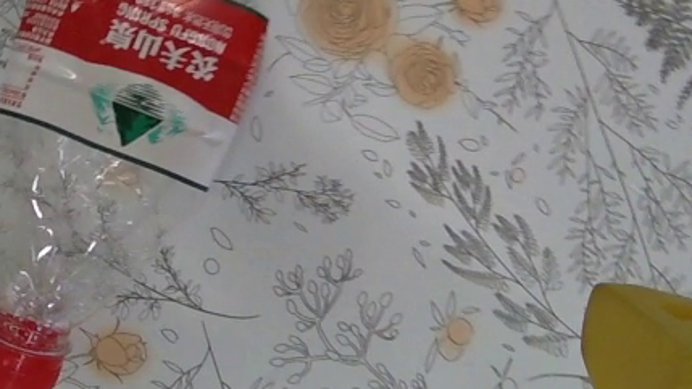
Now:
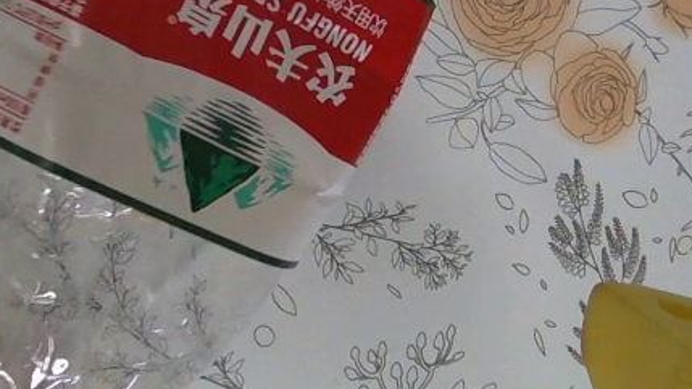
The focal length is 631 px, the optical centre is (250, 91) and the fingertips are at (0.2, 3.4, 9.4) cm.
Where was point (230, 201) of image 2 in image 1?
[145, 139]
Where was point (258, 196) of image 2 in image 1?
[163, 136]
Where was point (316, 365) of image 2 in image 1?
[252, 286]
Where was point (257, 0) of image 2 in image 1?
[151, 26]
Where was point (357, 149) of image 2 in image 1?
[227, 107]
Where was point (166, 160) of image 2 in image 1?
[105, 118]
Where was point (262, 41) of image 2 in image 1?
[156, 48]
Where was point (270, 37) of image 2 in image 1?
[161, 46]
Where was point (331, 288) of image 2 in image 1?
[254, 228]
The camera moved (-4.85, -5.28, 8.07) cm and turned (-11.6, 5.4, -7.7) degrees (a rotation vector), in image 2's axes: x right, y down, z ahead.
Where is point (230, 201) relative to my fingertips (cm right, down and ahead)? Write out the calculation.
Same point in image 1: (145, 139)
Lens distortion: small
Without the rotation = (145, 139) rotated by (11.6, -5.4, 7.7) degrees = (85, -8)
Disparity in y = -8 - 201 = -209 px
Pixels from centre = -8 - 91 = -99 px
Depth = (focal length * move down - pixels from centre * move ahead) / disparity = (631 * (-5.28) - (-99) * 8.07) / (-209) = (-3331.68 - (-798.93)) / (-209) = -2532.75 / (-209) = 12.1 cm
Right of the camera = (x - centre x) * depth / focal length = (230 - 250) * 12.1 / 631 = -0.4 cm
Down from the camera = (y - centre y) * depth / focal length = (201 - 91) * 12.1 / 631 = 2.1 cm
From the fingertips = (right, down, depth) - fingertips = (-0.4, 2.1, 12.1) - (0.2, 3.4, 9.4) = (-0.6, -1.3, 2.7) cm
Is that point where the fingertips would close? no
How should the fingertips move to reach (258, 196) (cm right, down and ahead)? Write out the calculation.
Same point in image 1: (163, 136)
Lens distortion: small
Without the rotation = (163, 136) rotated by (11.6, -5.4, 7.7) degrees = (104, -9)
Disparity in y = -9 - 196 = -205 px
Pixels from centre = -9 - 91 = -100 px
Depth = (focal length * move down - pixels from centre * move ahead) / disparity = (631 * (-5.28) - (-100) * 8.07) / (-205) = (-3331.68 - (-807)) / (-205) = -2524.68 / (-205) = 12.3 cm
Right of the camera = (x - centre x) * depth / focal length = (258 - 250) * 12.3 / 631 = 0.2 cm
Down from the camera = (y - centre y) * depth / focal length = (196 - 91) * 12.3 / 631 = 2.0 cm
From the fingertips = (right, down, depth) - fingertips = (0.2, 2.0, 12.3) - (0.2, 3.4, 9.4) = (0.0, -1.4, 2.9) cm
Is that point where the fingertips would close? no
